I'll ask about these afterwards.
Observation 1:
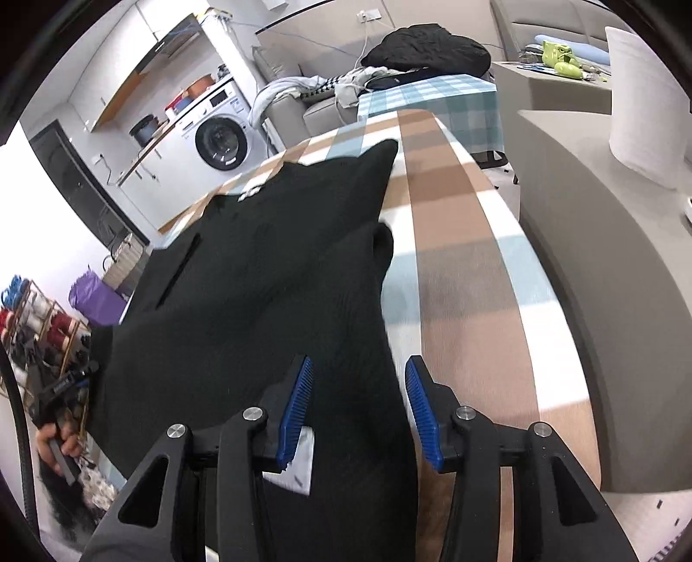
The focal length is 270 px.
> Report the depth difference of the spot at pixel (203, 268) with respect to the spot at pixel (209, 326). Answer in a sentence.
The camera's distance to the spot at pixel (203, 268) is greater than its distance to the spot at pixel (209, 326) by 80 mm.
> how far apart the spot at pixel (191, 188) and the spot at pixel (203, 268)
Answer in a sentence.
A string stretched from the spot at pixel (191, 188) to the spot at pixel (203, 268) would measure 2555 mm.
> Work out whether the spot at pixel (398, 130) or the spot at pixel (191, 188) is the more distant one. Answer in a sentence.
When the spot at pixel (398, 130) and the spot at pixel (191, 188) are compared by camera distance, the farther is the spot at pixel (191, 188).
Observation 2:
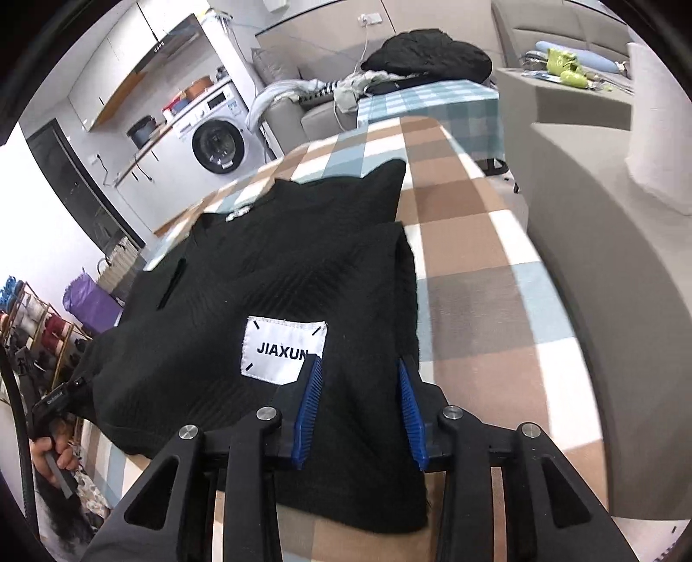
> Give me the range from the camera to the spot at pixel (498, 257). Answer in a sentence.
The spot at pixel (498, 257) lies at roughly 182 mm from the camera.
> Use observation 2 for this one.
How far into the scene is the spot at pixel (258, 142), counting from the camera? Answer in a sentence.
The spot at pixel (258, 142) appears at a camera distance of 1743 mm.
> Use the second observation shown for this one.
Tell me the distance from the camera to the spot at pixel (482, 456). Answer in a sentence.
From the lens, the spot at pixel (482, 456) is about 54 mm away.
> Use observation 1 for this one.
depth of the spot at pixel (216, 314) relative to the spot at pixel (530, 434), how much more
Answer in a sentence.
The spot at pixel (216, 314) is more remote from the camera than the spot at pixel (530, 434) by 168 mm.
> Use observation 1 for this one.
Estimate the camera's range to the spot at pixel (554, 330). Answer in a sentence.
From the lens, the spot at pixel (554, 330) is about 129 mm away.
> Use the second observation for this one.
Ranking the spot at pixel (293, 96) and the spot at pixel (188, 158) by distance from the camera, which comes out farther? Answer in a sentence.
Between the spot at pixel (293, 96) and the spot at pixel (188, 158), the one lying at greater depth is the spot at pixel (188, 158).
